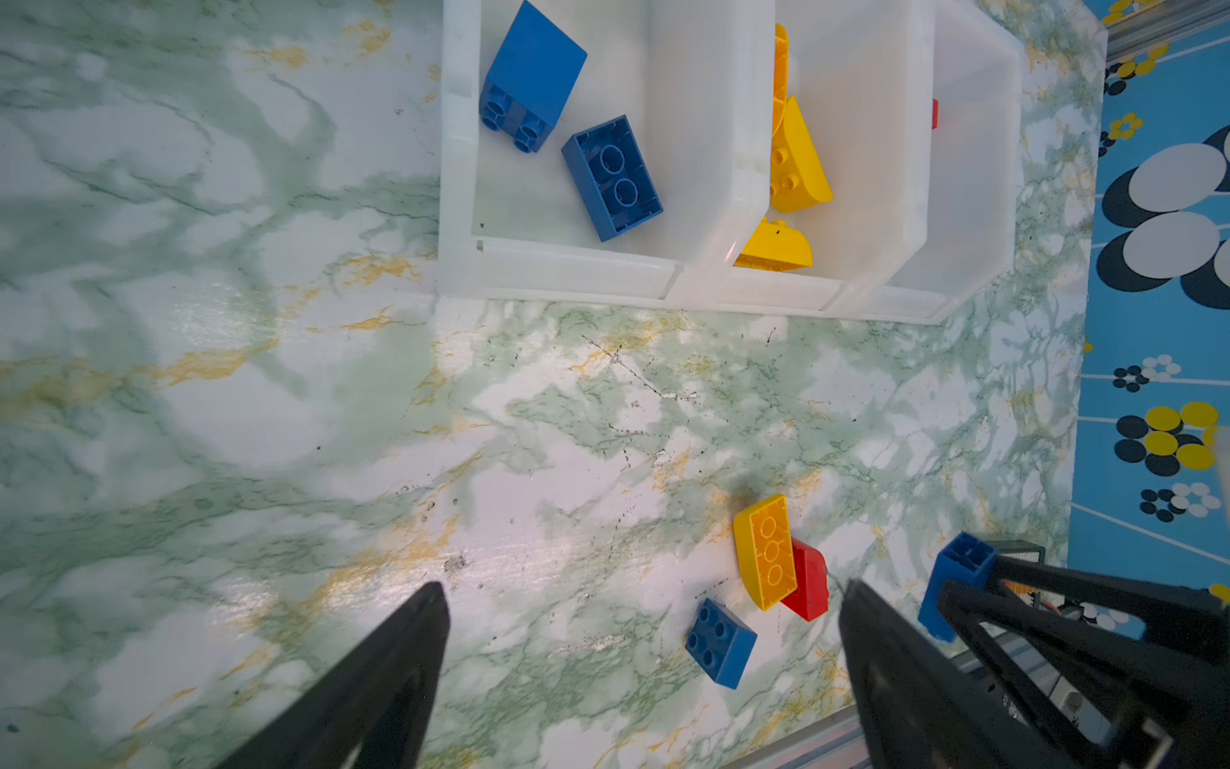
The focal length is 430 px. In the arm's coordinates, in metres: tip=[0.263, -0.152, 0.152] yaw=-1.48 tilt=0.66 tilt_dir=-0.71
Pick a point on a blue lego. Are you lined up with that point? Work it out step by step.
Blue lego: at (604, 158)
Spot straight below the gripper: (500, 457)
Error right in the image ≈ 0.049 m
Error up in the image ≈ 0.142 m
Image right, in the arm's axes = (cos(yaw), sin(yaw)) = (cos(-1.48), sin(-1.48)) = (0.091, -0.996)
Image up, in the arm's axes = (-sin(yaw), cos(yaw)) = (0.996, 0.091)
Move = error right · image right + error up · image up = 0.049 · (0.091, -0.996) + 0.142 · (0.996, 0.091) = (0.146, -0.036) m
Goal = tip + move = (0.263, -0.152) + (0.146, -0.036) = (0.409, -0.188) m
Distance to move = √(0.146² + (-0.036)²) = 0.150 m
Lined up (within 0.02 m)? 0.150 ≥ 0.02, so no
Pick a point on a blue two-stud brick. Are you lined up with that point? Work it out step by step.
Blue two-stud brick: at (719, 639)
Spot straight below the gripper: (500, 457)
Error right in the image ≈ 0.119 m
Error up in the image ≈ -0.111 m
Image right, in the arm's axes = (cos(yaw), sin(yaw)) = (cos(-1.48), sin(-1.48)) = (0.091, -0.996)
Image up, in the arm's axes = (-sin(yaw), cos(yaw)) = (0.996, 0.091)
Move = error right · image right + error up · image up = 0.119 · (0.091, -0.996) + (-0.111) · (0.996, 0.091) = (-0.100, -0.129) m
Goal = tip + move = (0.263, -0.152) + (-0.100, -0.129) = (0.163, -0.281) m
Distance to move = √((-0.100)² + (-0.129)²) = 0.163 m
Lined up (within 0.02 m)? 0.163 ≥ 0.02, so no
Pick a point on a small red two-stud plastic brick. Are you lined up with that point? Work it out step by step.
Small red two-stud plastic brick: at (804, 602)
Spot straight below the gripper: (500, 457)
Error right in the image ≈ 0.188 m
Error up in the image ≈ -0.107 m
Image right, in the arm's axes = (cos(yaw), sin(yaw)) = (cos(-1.48), sin(-1.48)) = (0.091, -0.996)
Image up, in the arm's axes = (-sin(yaw), cos(yaw)) = (0.996, 0.091)
Move = error right · image right + error up · image up = 0.188 · (0.091, -0.996) + (-0.107) · (0.996, 0.091) = (-0.089, -0.197) m
Goal = tip + move = (0.263, -0.152) + (-0.089, -0.197) = (0.174, -0.349) m
Distance to move = √((-0.089)² + (-0.197)²) = 0.216 m
Lined up (within 0.02 m)? 0.216 ≥ 0.02, so no
